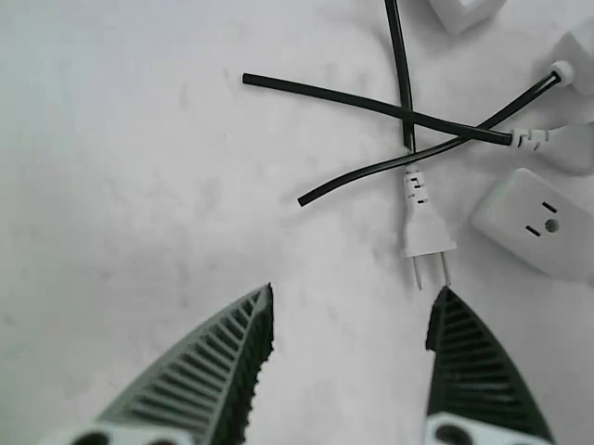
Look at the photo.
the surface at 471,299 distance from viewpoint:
19.4 cm.
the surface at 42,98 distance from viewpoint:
22.2 cm.
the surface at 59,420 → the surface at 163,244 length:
10.3 cm.
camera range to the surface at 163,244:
21.1 cm.
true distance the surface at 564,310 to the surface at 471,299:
4.1 cm.
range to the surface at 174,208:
21.1 cm.
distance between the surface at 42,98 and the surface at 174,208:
9.4 cm.
